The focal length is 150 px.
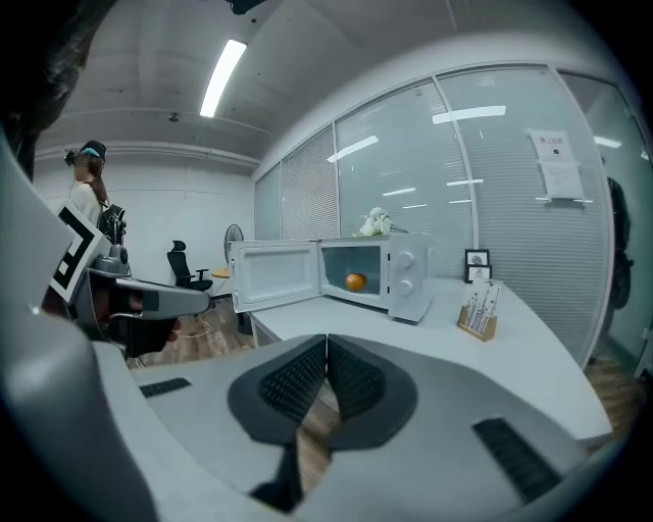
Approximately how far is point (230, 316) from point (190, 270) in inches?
47.25

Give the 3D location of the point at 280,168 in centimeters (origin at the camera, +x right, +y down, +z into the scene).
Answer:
(-72.1, -140.4, 213.1)

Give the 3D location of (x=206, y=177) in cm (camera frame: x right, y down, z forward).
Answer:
(-231.6, -157.4, 232.4)

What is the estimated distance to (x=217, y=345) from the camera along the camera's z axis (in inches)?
49.86

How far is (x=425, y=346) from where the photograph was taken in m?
0.278

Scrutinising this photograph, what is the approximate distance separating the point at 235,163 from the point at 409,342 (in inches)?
142.65

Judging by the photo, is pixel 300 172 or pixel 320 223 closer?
pixel 320 223

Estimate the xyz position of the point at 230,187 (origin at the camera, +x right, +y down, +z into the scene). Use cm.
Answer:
(-193.9, -145.4, 263.6)

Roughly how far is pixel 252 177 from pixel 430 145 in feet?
10.608

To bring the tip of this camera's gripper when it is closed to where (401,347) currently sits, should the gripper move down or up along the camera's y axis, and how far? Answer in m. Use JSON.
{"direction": "down", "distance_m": 0.139}

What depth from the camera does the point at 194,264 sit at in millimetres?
2236

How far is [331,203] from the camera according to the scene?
1497mm

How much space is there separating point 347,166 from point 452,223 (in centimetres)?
102.2

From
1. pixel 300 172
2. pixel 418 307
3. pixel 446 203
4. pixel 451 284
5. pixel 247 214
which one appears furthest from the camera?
pixel 247 214

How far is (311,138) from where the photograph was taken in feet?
5.274

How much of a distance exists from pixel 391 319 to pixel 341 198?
48.76 inches

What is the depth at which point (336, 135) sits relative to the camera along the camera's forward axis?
4.468ft

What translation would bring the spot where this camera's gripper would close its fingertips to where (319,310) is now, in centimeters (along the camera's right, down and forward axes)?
(-1.7, 12.7, 42.0)

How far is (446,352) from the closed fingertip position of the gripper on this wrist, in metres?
0.322

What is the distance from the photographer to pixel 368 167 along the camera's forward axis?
46.07 inches

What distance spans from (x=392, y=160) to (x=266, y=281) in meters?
1.221

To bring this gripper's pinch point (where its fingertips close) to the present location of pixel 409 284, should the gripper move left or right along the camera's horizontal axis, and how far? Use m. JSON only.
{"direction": "right", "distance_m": 0.222}

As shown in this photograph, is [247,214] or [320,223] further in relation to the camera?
[247,214]

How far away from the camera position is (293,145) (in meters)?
1.867

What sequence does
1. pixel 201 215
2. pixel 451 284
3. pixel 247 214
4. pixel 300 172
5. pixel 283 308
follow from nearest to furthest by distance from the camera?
pixel 283 308
pixel 451 284
pixel 300 172
pixel 201 215
pixel 247 214

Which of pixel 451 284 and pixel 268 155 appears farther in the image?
pixel 268 155

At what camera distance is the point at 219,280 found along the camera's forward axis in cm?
256.4
